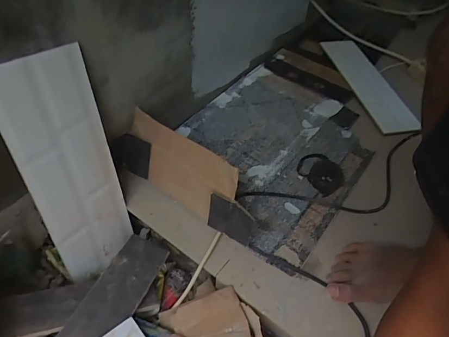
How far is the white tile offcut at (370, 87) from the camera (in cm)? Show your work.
Edges: (330, 41), (405, 132)
True size ≈ 33.1 cm
Size in pixels = √((405 − 330)² + (132 − 41)²) = 118 px
Focal length ≈ 350 px
Distance from the camera = focal length × true size ÷ size in pixels = 350 × 33.1 ÷ 118 = 98.2 cm
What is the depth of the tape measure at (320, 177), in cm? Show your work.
Edges: (303, 156), (339, 188)
True size ≈ 10.1 cm
Size in pixels = √((339 − 303)² + (188 − 156)²) = 48 px
Distance from the camera = focal length × true size ÷ size in pixels = 350 × 10.1 ÷ 48 = 73.6 cm
